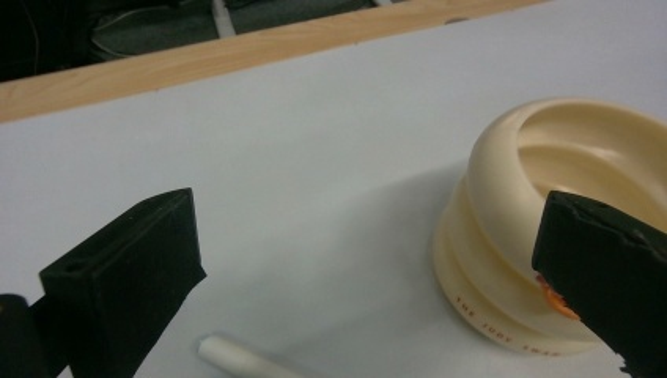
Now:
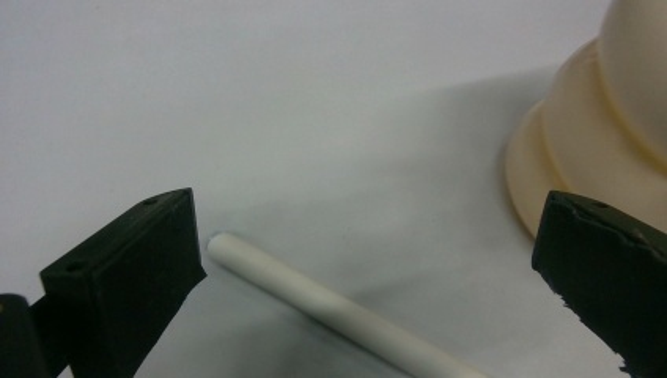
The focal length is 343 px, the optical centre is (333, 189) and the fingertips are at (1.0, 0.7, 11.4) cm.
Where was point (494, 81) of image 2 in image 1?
[422, 176]
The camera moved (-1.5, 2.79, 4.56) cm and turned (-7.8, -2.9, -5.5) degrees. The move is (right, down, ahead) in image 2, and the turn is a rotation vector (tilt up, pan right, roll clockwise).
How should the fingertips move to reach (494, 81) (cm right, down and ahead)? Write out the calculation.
Same point in image 1: (422, 176)
Lens distortion: small
With the camera's turn undone = (422, 176) rotated by (7.8, 2.9, 5.5) degrees = (445, 138)
Parallax in y = 138 - 81 = 57 px
Pixels from centre = 138 - 189 = -51 px
Depth = (focal length * move down - pixels from centre * move ahead) / parallax = (343 * 2.79 - (-51) * 4.56) / 57 = (956.97 - (-232.56)) / 57 = 1189.53 / 57 = 20.9 cm
Right of the camera = (x - centre x) * depth / focal length = (494 - 333) * 20.9 / 343 = 9.8 cm
Down from the camera = (y - centre y) * depth / focal length = (81 - 189) * 20.9 / 343 = -6.6 cm
From the fingertips = (right, down, depth) - fingertips = (9.8, -6.6, 20.9) - (1.0, 0.7, 11.4) = (8.8, -7.3, 9.5) cm
Between the fingers? no
